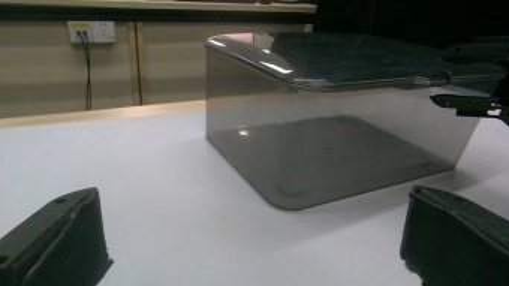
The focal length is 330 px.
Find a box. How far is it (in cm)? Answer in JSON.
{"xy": [328, 128], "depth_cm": 22.1}
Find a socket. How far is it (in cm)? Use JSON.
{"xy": [98, 30], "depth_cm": 127.2}
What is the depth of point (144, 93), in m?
1.531
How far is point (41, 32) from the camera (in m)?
1.207
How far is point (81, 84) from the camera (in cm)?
135.6
